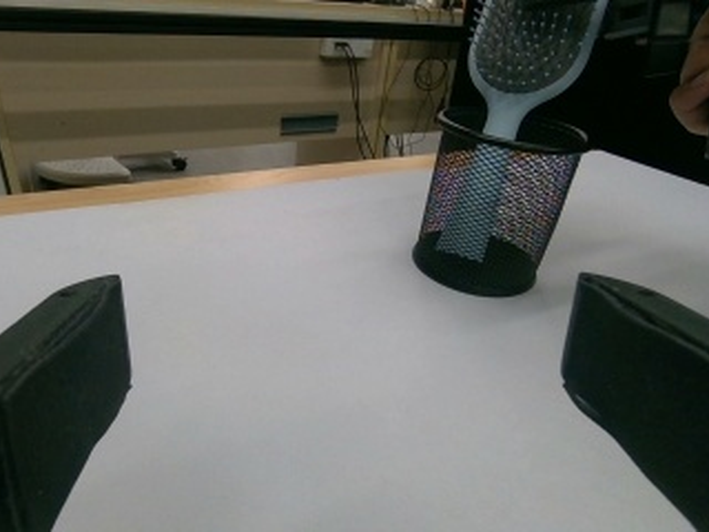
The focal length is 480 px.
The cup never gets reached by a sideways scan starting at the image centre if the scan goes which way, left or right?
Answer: Left.
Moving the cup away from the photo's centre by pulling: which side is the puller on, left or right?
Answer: Right.
